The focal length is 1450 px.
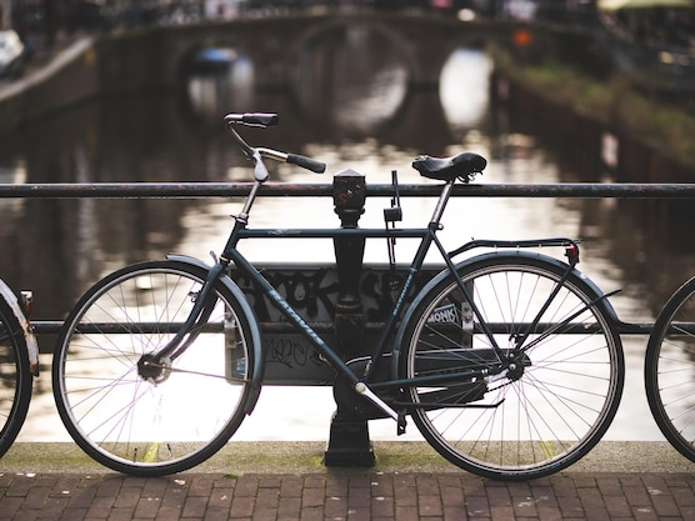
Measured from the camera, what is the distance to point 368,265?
14.5 feet

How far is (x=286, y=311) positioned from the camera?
4.29 meters

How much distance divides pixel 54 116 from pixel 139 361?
38739 millimetres

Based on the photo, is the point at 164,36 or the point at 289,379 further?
the point at 164,36

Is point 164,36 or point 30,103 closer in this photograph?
point 30,103

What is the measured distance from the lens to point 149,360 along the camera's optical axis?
4.26 meters

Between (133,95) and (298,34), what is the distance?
50.9 feet

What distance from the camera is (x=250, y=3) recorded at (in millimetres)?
72763

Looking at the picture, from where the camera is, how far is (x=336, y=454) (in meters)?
4.38

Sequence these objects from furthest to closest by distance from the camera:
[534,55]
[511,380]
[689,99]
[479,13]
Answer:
[479,13] > [534,55] > [689,99] > [511,380]

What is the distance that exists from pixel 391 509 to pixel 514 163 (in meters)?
29.1

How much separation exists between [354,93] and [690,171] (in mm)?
43984

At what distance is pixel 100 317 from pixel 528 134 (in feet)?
88.2

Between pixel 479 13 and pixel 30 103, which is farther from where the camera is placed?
pixel 479 13

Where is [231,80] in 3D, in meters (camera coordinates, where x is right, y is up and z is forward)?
(-5.36, 8.34, 67.26)

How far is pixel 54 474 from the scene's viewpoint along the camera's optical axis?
14.2 ft

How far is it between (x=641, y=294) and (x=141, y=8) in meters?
47.0

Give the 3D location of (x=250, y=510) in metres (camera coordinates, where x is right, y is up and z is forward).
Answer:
(-0.27, -0.69, 4.03)

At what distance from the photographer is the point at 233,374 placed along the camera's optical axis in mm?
4317

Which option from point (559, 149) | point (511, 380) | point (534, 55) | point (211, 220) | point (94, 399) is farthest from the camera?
point (534, 55)

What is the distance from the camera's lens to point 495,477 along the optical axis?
4233 millimetres

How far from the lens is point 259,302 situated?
4.48 meters

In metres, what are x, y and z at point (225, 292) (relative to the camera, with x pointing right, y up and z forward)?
(-0.35, -0.09, 4.20)
